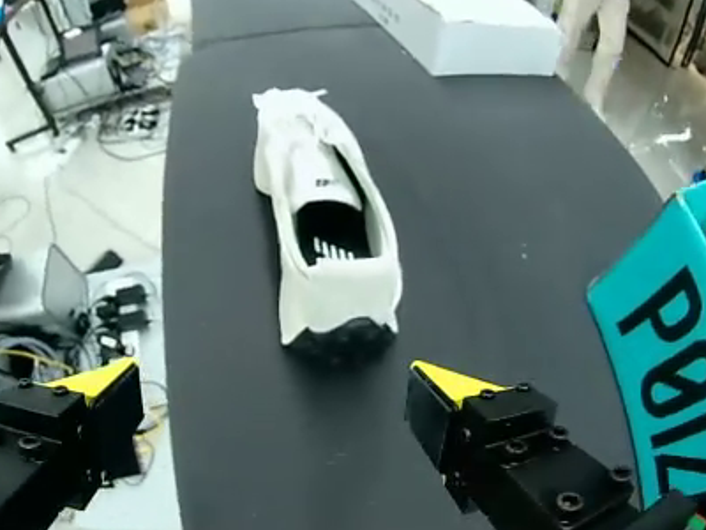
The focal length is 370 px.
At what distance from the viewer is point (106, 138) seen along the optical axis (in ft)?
4.781

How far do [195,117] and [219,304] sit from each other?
277mm

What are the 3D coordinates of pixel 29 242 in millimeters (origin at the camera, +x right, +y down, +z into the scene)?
(-1336, -68, 1128)

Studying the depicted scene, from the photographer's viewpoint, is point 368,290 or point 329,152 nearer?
point 368,290

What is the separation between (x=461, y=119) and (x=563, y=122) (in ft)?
0.661

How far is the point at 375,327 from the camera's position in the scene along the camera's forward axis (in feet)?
0.847

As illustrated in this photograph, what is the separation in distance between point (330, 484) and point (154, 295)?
930 millimetres

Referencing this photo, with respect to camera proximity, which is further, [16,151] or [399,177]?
[16,151]

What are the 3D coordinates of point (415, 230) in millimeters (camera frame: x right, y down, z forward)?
(63, -33, 367)

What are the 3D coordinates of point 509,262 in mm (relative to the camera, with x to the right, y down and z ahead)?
(160, 0, 357)

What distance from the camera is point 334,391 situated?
281 mm

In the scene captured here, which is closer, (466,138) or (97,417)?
(97,417)

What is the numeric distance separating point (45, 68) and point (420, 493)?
2237mm

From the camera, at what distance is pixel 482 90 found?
1.695 ft

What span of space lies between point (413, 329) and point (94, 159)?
5.648 ft

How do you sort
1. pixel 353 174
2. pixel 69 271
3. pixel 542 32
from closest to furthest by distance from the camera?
pixel 353 174
pixel 542 32
pixel 69 271

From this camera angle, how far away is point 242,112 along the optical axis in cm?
44.2

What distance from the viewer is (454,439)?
0.086 m

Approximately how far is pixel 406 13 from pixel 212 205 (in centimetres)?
45.9

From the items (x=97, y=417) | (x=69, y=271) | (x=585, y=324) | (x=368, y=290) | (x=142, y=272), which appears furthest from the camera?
(x=142, y=272)

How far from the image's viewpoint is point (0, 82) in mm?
1826

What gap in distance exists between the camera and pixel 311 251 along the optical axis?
287mm

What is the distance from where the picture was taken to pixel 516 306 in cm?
33.2
